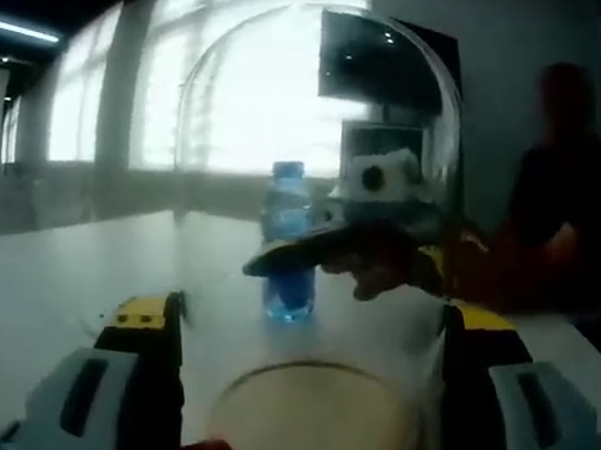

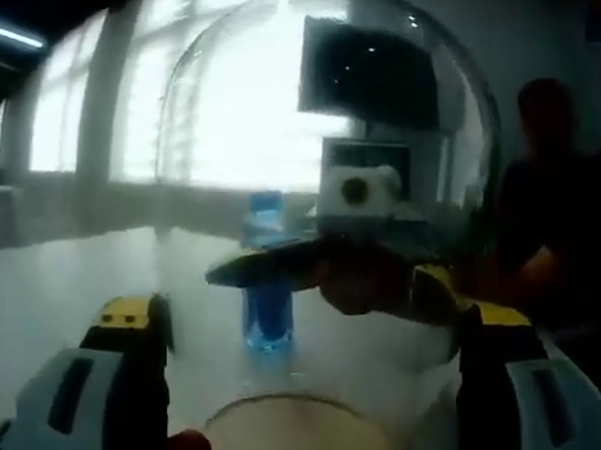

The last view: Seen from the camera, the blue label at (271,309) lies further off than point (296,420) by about thirteen centimetres.
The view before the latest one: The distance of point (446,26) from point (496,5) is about thirty-five centimetres.
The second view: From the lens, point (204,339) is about thirty-six centimetres away.
